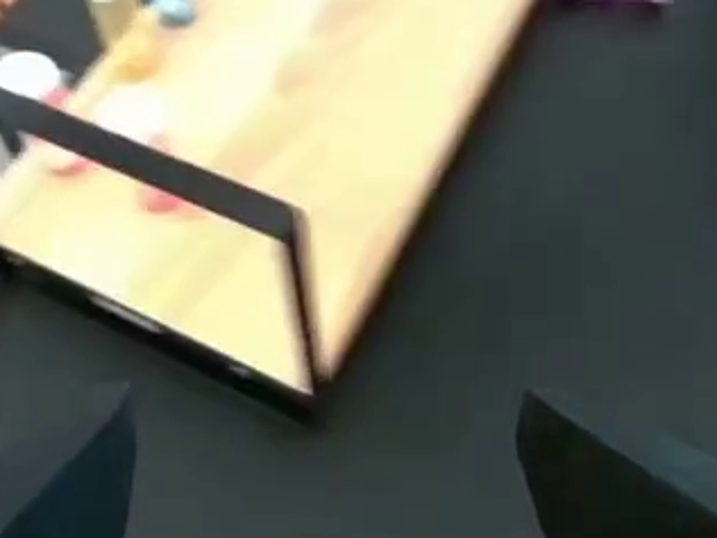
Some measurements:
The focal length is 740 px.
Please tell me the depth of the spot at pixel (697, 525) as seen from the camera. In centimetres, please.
7.3
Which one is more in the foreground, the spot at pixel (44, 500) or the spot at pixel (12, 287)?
spot at pixel (44, 500)
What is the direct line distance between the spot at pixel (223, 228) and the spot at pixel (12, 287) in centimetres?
13.1
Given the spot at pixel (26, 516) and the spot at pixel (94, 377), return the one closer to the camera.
spot at pixel (26, 516)
